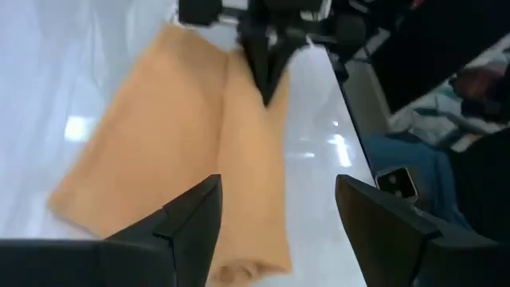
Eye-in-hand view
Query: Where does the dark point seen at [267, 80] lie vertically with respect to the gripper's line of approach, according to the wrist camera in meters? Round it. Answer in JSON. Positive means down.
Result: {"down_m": -0.03}
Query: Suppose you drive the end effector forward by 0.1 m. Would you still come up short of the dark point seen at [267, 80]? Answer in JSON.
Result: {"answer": true}
